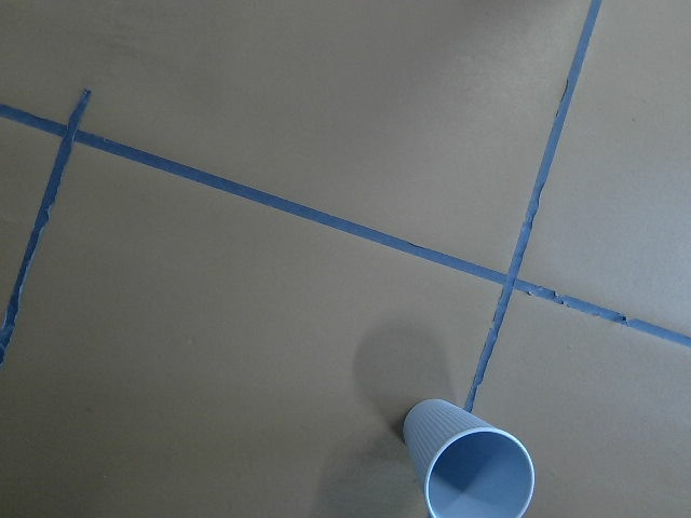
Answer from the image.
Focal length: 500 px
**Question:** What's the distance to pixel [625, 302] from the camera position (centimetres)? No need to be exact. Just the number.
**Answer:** 49

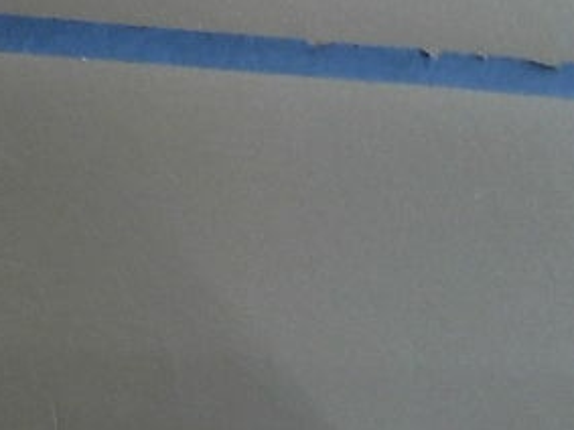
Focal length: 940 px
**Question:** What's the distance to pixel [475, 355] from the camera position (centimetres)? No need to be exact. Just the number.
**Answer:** 27

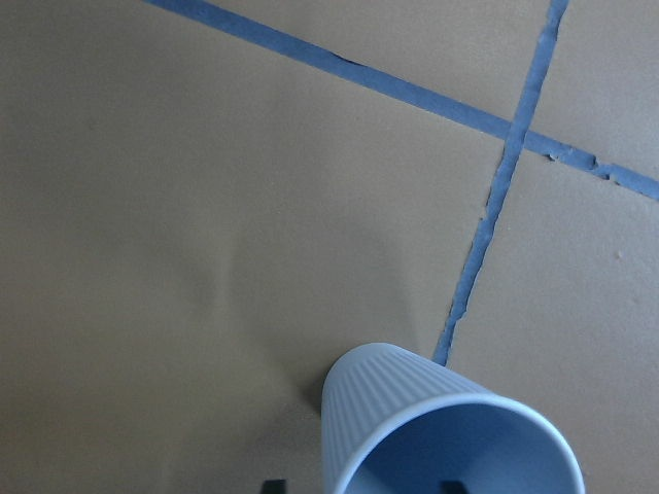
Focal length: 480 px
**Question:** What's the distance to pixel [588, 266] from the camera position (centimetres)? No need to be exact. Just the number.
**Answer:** 26

